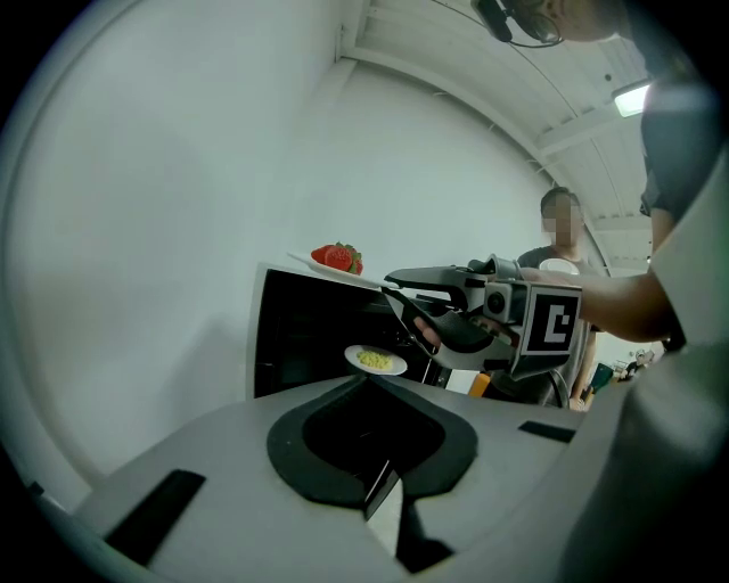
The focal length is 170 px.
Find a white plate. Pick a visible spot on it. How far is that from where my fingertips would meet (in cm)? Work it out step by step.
Where the fingertips would meet: pixel (378, 368), depth ≈ 11.0 cm
White plate: pixel (399, 363), depth ≈ 39.6 cm
Forward = object depth − fingertip depth = 39.6 − 11.0 = 28.6 cm
Right of the fingertips ≈ 7.2 cm
Down from the fingertips ≈ 12.7 cm
Total distance = √(forward² + right² + down²) = √(28.6² + 7.2² + 12.7²) = 32.1 cm
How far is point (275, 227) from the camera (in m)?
0.836
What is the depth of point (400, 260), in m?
1.015
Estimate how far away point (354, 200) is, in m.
0.913
